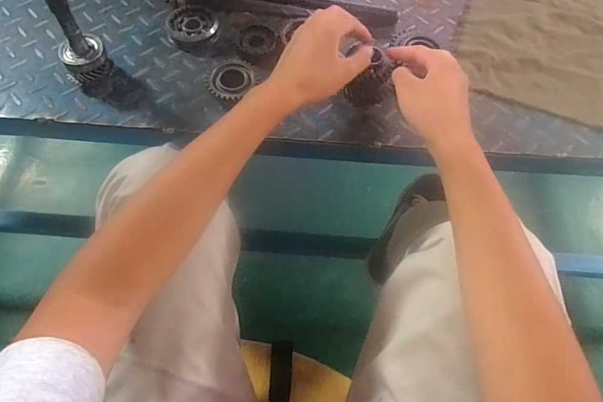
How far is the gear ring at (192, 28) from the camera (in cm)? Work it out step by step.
Endpoints: (166, 28), (219, 28)
Real size: about 7.5 cm
Size in pixels = 219 - 166 = 53 px
Focal length: about 410 px
Depth = focal length * real size / size in pixels = 410 * 7.5 / 53 = 58.0 cm
